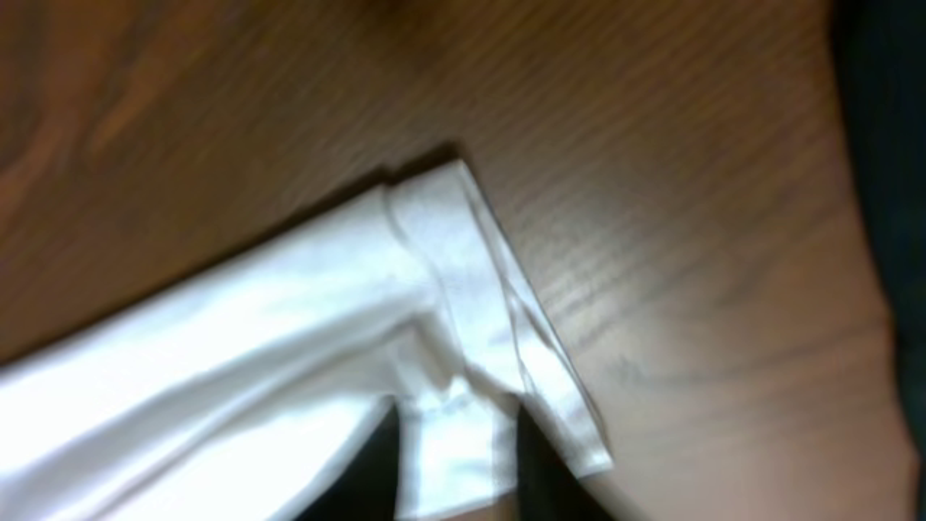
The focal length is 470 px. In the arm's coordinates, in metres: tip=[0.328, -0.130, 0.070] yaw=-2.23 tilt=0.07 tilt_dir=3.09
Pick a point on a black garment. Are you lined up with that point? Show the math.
Black garment: at (878, 29)
Where the gripper would land: (451, 252)
Offset right in the image ~ 0.116 m
Offset up in the image ~ 0.072 m
Image right, in the arm's axes = (cos(yaw), sin(yaw)) = (cos(-2.23), sin(-2.23)) = (-0.612, -0.790)
Image up, in the arm's axes = (-sin(yaw), cos(yaw)) = (0.790, -0.612)
Move = offset right * image right + offset up * image up = 0.116 * (-0.612, -0.790) + 0.072 * (0.790, -0.612) = (-0.014, -0.136) m
New position = tip + move = (0.328, -0.130) + (-0.014, -0.136) = (0.314, -0.266) m
Length of the move = sqrt((-0.014)**2 + (-0.136)**2) = 0.137 m
Lined up (within 0.02 m)? 0.137 >= 0.02, so no
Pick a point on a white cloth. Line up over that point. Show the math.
White cloth: at (191, 414)
Where the gripper would land: (451, 252)
Offset right in the image ~ -0.111 m
Offset up in the image ~ -0.076 m
Image right, in the arm's axes = (cos(yaw), sin(yaw)) = (cos(-2.23), sin(-2.23)) = (-0.612, -0.790)
Image up, in the arm's axes = (-sin(yaw), cos(yaw)) = (0.790, -0.612)
Move = offset right * image right + offset up * image up = -0.111 * (-0.612, -0.790) + (-0.076) * (0.790, -0.612) = (0.008, 0.134) m
New position = tip + move = (0.328, -0.130) + (0.008, 0.134) = (0.336, 0.004) m
Length of the move = sqrt(0.008**2 + 0.134**2) = 0.134 m
Lined up before moving (within 0.02 m)? 0.134 >= 0.02, so no
